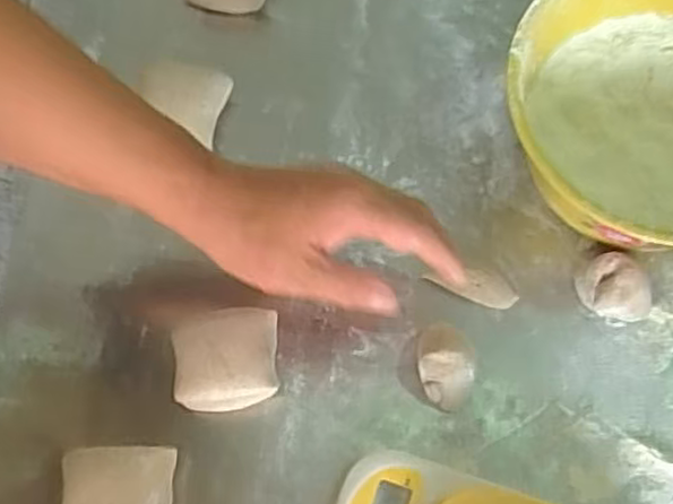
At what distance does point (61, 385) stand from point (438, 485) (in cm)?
25.1

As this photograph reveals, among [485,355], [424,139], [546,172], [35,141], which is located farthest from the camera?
[424,139]

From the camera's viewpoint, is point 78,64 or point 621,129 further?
point 621,129

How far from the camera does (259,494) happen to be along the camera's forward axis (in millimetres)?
491

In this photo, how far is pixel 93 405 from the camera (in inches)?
20.39

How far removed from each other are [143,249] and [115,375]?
3.54 inches

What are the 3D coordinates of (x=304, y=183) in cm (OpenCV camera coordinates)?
(-1.6, -3.5, 40.8)

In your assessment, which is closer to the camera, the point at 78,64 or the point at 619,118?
the point at 78,64

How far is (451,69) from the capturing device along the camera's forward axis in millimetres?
594

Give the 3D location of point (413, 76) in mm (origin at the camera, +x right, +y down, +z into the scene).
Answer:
(58, -131, 592)

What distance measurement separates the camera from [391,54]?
23.65 inches

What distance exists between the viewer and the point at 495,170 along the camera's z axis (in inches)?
22.11

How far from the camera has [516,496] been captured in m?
0.446

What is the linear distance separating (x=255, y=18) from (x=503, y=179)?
0.754 feet

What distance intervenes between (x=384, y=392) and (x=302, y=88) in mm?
238

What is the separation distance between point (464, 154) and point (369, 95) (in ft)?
0.278

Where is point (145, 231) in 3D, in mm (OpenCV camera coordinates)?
(-131, -14, 554)

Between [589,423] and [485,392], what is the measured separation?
0.230 feet

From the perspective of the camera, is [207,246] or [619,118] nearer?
[207,246]

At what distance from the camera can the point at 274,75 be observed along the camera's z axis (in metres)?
0.604

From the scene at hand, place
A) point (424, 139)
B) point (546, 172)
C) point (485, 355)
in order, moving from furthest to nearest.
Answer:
point (424, 139) > point (485, 355) > point (546, 172)

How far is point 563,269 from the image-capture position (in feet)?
1.767

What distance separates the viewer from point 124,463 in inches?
18.20
